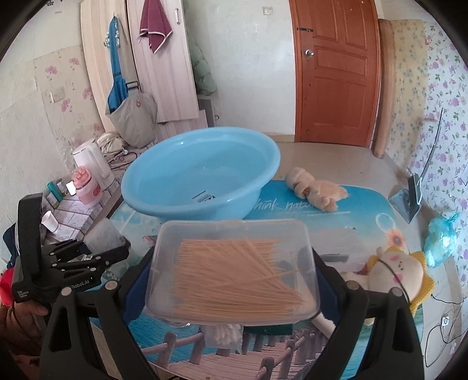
check: width of the beige plush < 0.062 metres? Return JSON.
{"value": true}
Where along the depth axis is the light blue basin, counting from the camera in m? Return JSON.
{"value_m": 0.359}
Can you tell how far the beige plush is from the camera in m? Return JSON.
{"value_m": 0.261}
